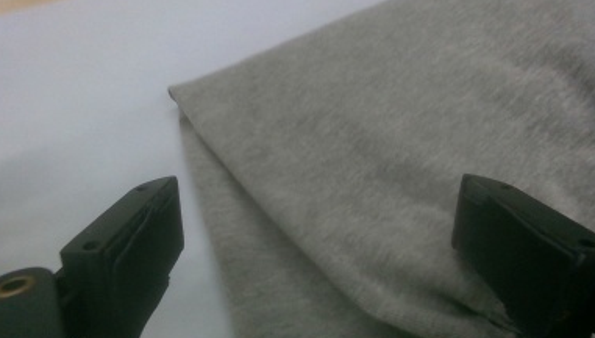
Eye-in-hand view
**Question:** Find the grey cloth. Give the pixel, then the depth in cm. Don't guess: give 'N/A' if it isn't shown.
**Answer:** x=391, y=163, 13 cm

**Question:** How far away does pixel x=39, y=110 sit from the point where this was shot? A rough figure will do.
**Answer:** About 16 cm.

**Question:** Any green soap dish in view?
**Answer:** No.

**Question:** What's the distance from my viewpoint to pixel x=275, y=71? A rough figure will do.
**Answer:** About 15 cm.

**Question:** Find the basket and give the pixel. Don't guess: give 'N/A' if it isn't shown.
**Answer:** N/A

